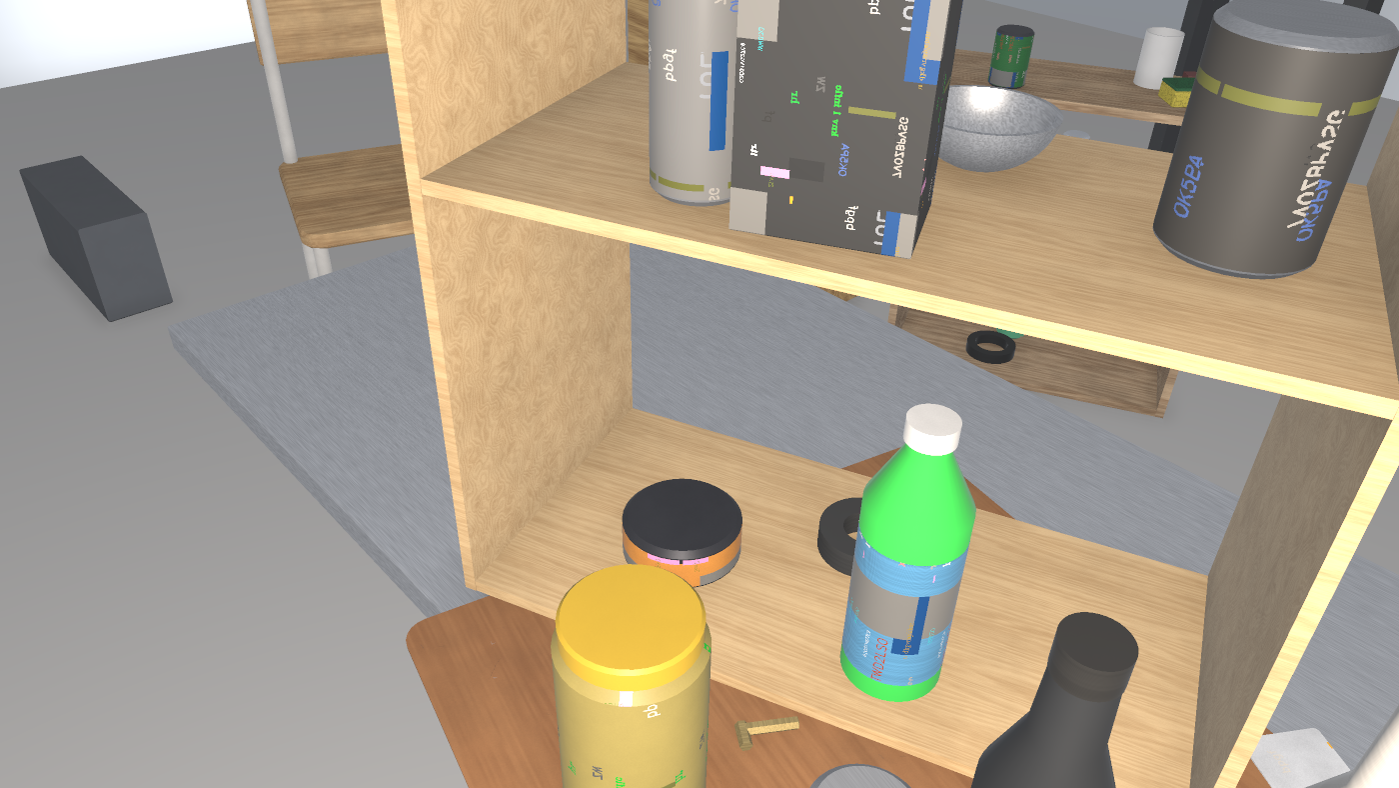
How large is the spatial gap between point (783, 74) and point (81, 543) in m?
1.946

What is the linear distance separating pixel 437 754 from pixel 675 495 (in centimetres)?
103.2

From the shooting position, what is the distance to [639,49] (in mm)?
2855

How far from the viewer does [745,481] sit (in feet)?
2.707

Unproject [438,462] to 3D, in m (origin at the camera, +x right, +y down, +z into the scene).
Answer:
(-0.212, 0.056, 0.853)

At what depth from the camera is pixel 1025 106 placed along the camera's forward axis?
1.988 ft

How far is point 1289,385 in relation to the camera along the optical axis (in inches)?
16.57

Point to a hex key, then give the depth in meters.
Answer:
(762, 728), 0.636 meters

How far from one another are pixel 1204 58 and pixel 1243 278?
3.99 inches

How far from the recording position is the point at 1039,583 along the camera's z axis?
73.9 centimetres

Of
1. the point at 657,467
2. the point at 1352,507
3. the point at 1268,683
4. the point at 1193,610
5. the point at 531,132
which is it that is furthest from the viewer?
the point at 657,467

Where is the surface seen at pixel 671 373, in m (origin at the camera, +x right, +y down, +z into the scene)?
(-0.026, -0.019, 0.969)

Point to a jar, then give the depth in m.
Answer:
[632,680], 0.499 m

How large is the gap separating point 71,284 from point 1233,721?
2.965 m

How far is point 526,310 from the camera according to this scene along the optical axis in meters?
0.698

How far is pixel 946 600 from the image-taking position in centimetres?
61.0

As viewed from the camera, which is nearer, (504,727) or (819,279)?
(819,279)

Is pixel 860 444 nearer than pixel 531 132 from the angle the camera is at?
No

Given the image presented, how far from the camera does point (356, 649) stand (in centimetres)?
175.7
